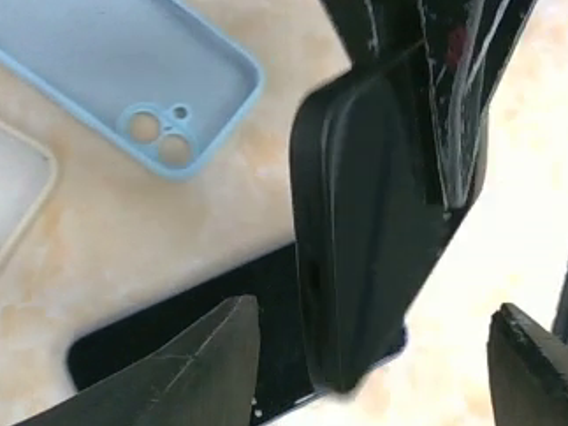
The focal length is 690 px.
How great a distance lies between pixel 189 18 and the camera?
1.149 ft

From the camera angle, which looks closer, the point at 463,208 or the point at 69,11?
the point at 463,208

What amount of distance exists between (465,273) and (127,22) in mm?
210

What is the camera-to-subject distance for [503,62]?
0.194 m

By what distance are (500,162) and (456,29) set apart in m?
0.225

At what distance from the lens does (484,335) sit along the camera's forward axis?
1.120 feet

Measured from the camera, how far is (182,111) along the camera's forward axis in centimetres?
34.3

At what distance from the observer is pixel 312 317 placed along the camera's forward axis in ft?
0.458

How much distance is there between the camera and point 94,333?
0.311 meters

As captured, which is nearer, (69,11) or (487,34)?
(487,34)

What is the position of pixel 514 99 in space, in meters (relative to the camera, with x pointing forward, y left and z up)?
(0.374, -0.128, 0.063)

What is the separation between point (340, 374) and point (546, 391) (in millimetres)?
56

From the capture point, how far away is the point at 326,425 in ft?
1.055

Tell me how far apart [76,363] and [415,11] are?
0.221m

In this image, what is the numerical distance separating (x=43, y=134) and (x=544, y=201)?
257mm

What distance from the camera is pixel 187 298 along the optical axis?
0.319m

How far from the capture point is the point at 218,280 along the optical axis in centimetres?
32.3

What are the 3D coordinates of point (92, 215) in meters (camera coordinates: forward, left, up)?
(0.329, 0.088, -0.001)

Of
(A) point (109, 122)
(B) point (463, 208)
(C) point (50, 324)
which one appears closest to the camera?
(B) point (463, 208)

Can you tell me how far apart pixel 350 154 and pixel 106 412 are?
0.217 feet

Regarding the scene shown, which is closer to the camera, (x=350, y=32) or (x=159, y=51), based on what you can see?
(x=350, y=32)

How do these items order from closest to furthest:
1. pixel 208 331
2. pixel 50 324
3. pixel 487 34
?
1. pixel 208 331
2. pixel 487 34
3. pixel 50 324

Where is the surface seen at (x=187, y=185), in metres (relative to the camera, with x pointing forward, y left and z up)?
(0.338, 0.046, 0.013)
